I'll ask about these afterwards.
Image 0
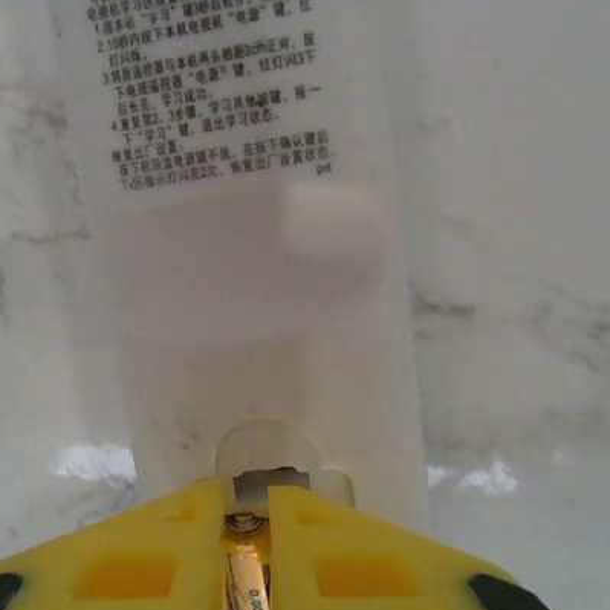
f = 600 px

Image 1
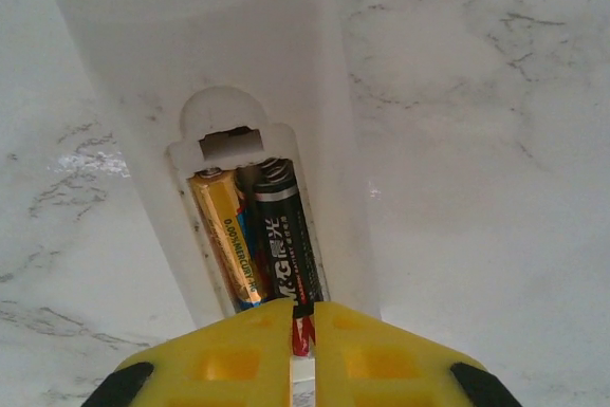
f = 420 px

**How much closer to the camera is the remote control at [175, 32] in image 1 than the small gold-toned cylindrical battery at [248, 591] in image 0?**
22 millimetres

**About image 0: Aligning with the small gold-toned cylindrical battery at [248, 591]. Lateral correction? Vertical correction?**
0 millimetres right; 15 millimetres down

